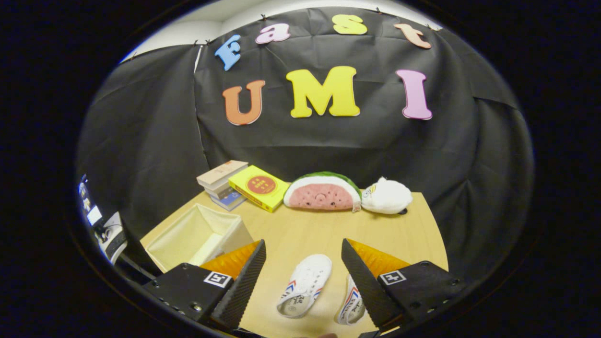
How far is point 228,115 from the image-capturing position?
916 mm

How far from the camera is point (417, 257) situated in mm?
271

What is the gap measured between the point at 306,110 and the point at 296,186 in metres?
0.46

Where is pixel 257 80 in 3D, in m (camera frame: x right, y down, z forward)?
(-0.268, -0.627, 0.773)

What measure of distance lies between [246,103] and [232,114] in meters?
0.13

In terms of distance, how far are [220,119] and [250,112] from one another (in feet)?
0.85

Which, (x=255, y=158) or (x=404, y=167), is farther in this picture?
(x=255, y=158)

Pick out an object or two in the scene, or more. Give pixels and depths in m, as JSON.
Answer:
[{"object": "pale wooden desk", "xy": [418, 237], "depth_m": 0.343}]

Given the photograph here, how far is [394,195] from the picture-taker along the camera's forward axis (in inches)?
17.46

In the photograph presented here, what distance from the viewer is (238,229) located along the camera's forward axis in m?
0.34

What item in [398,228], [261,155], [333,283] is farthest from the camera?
[261,155]

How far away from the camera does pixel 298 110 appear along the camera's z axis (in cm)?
77.2

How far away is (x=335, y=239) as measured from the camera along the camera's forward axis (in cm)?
42.0

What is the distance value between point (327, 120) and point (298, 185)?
0.42m

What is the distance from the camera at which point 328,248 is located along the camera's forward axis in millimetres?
389

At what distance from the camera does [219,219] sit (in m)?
0.39

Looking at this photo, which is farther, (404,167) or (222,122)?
(222,122)

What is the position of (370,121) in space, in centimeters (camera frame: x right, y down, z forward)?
(33.6, -27.0, 66.2)
